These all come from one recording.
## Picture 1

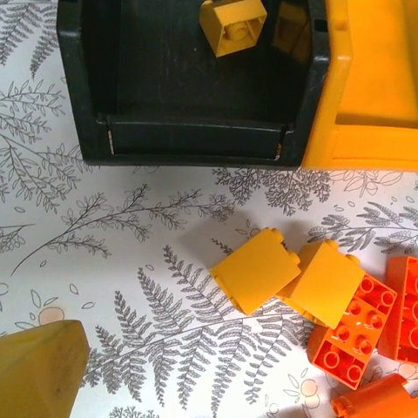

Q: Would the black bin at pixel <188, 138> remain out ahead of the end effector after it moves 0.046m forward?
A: Yes.
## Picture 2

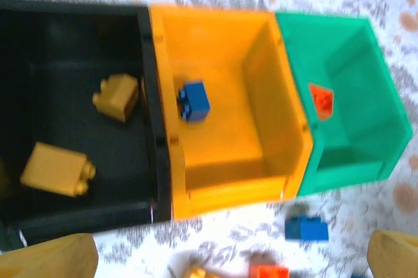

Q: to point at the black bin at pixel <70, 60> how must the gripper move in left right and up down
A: Left by 0.156m, up by 0.030m.
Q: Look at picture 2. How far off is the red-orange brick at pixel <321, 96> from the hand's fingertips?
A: 0.270m.
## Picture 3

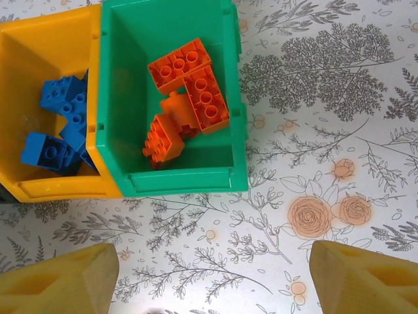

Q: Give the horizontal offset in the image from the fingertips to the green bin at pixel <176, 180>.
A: Left by 0.031m.
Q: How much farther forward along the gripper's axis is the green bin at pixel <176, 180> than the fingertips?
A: 0.130m.
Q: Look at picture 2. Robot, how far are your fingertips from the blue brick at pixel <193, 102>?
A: 0.187m.
